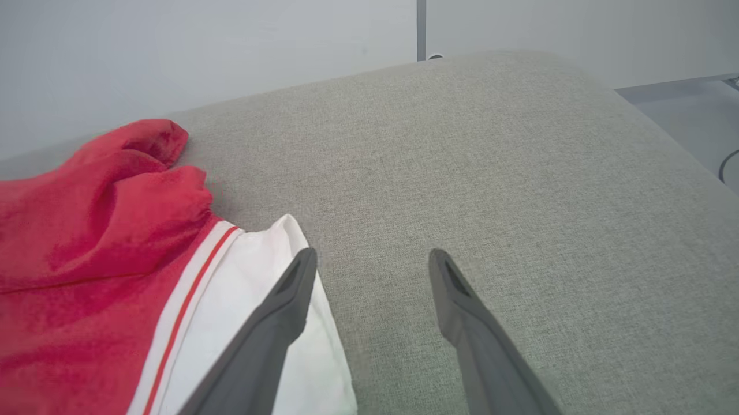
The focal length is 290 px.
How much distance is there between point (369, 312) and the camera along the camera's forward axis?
0.176 m

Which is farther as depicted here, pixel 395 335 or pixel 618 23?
pixel 618 23

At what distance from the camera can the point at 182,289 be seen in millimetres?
189

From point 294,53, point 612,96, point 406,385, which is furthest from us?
point 294,53

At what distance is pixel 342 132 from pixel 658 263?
263mm

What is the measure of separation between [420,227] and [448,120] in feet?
0.436

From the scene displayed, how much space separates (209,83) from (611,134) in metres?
0.618

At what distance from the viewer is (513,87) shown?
0.316m

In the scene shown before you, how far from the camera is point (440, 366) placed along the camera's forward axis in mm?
156

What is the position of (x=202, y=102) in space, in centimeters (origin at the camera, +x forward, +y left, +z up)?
(55.9, 33.0, 20.6)

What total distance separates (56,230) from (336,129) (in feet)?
0.741

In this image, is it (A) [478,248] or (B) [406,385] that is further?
(A) [478,248]

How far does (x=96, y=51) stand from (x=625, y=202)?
74.5cm

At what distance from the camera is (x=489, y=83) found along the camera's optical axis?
324 mm

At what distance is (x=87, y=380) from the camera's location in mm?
161

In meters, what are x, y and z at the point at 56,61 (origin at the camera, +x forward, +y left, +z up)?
(0.452, 0.533, 0.248)

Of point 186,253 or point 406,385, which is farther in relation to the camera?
point 186,253

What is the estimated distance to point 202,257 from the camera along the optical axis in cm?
20.0

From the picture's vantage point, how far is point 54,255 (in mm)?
173

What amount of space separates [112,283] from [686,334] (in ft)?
1.183

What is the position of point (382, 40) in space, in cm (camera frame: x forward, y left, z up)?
(53.6, -2.5, 31.6)

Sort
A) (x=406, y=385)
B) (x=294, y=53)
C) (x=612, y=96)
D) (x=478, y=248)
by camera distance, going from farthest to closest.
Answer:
(x=294, y=53) > (x=612, y=96) > (x=478, y=248) > (x=406, y=385)

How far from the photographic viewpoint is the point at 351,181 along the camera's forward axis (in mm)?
240
